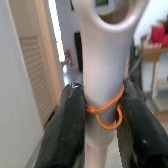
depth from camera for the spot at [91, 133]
Approx. 9.4 cm
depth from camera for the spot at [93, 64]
Approx. 6.7 cm
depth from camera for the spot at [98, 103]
Approx. 7.7 cm
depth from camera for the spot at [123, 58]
Approx. 6.7 cm
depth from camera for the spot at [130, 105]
Approx. 6.7 cm
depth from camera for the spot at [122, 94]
Approx. 7.7 cm
